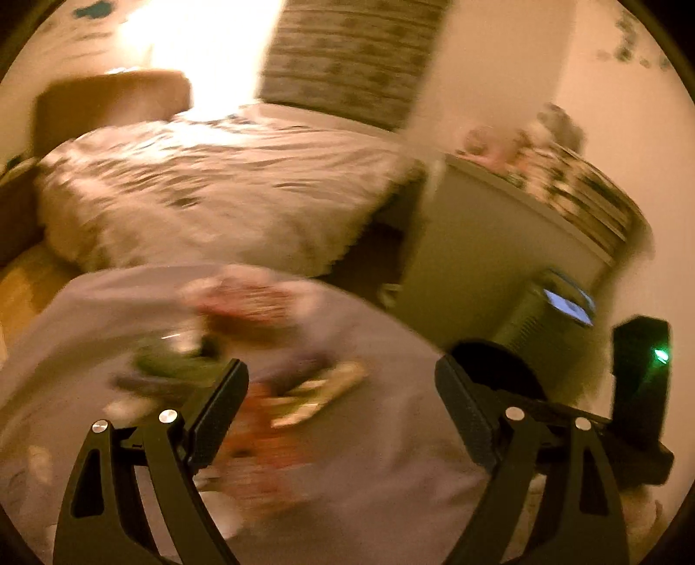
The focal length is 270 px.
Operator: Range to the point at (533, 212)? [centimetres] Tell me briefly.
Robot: 52.4 cm, roughly.
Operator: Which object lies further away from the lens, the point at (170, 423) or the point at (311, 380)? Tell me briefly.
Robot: The point at (311, 380) is deeper.
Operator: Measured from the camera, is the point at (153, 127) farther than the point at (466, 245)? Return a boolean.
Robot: True
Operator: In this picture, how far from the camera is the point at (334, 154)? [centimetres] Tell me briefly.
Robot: I'd estimate 132.0 cm.
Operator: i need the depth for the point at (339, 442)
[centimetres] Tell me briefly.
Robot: Roughly 19.3 cm from the viewpoint.
